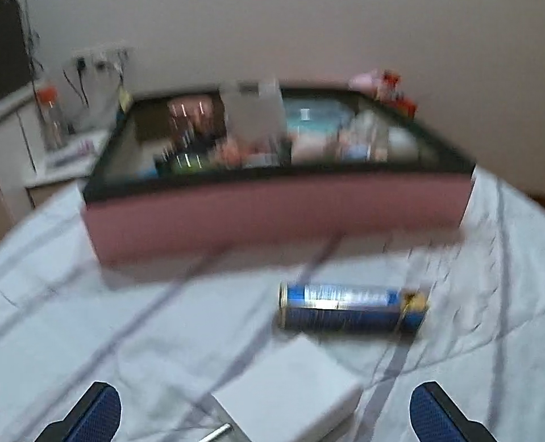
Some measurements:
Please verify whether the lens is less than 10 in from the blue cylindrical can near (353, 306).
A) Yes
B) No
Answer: A
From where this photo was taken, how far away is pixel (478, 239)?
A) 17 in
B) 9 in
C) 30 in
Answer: B
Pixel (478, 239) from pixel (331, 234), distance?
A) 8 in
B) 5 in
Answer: B
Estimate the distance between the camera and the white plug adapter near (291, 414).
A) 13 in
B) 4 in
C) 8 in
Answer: B
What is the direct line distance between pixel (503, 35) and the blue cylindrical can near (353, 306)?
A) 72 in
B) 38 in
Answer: A
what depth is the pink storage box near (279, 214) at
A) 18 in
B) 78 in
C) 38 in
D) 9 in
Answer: D
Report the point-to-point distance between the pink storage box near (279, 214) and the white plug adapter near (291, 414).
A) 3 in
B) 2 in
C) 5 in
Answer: C
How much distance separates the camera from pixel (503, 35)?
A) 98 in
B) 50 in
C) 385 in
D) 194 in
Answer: B
